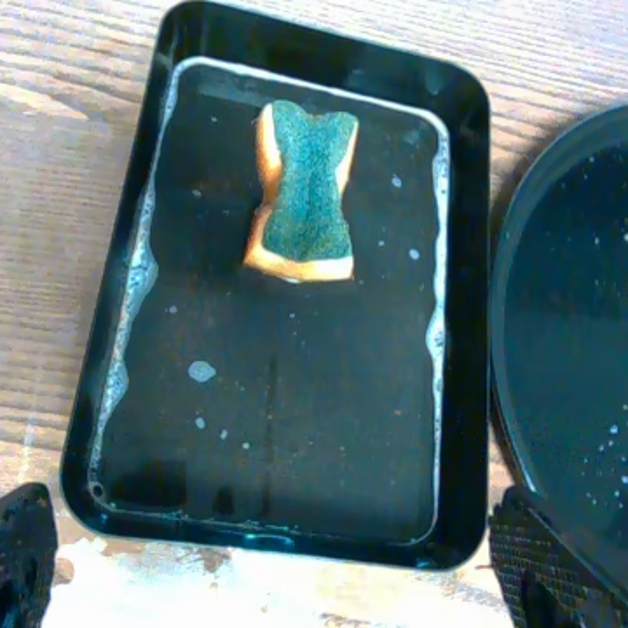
Does the tray seen at (105, 384) sit on the left-hand side of the gripper in this picture? Yes or no?
Answer:
Yes
What would it take, sideways and vertically, for the arm to point at the sponge seen at (306, 192)?
Answer:
Roughly 0.6 in to the right and 0.0 in up.
In the direction the gripper is pointing, how far off is the sponge seen at (306, 192)?
Answer:
The sponge seen at (306, 192): 8.5 in.
After a 10 in push forward along its pointing axis, is the end effector still shy of the tray seen at (105, 384)? Yes or no?
Answer:
No
